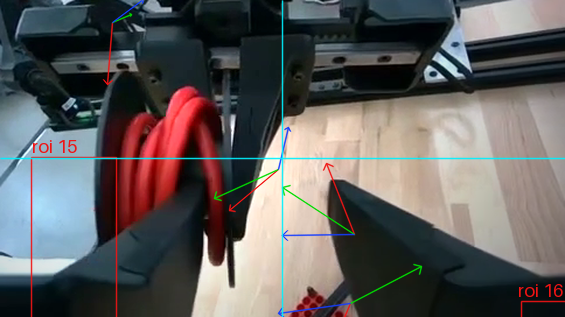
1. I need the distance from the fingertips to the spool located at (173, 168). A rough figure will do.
roughly 3 cm
